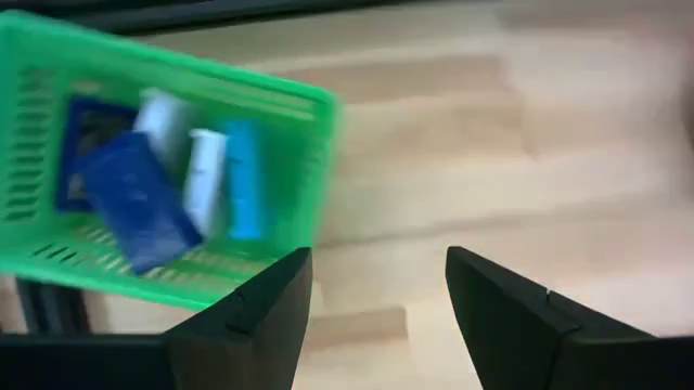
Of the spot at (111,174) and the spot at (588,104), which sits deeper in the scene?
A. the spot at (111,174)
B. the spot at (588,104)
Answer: B.
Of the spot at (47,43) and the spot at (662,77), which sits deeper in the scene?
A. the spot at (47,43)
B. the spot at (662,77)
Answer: B.
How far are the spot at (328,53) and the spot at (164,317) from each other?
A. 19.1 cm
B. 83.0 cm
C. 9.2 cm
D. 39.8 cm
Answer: A.
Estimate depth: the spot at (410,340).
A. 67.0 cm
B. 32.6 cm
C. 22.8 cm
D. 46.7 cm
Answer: C.
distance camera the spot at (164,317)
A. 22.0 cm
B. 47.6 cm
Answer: A.
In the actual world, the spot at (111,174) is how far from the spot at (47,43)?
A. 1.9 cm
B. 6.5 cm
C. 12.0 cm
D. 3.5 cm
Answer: B.
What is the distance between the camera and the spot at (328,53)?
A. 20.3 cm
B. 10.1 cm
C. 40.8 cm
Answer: A.
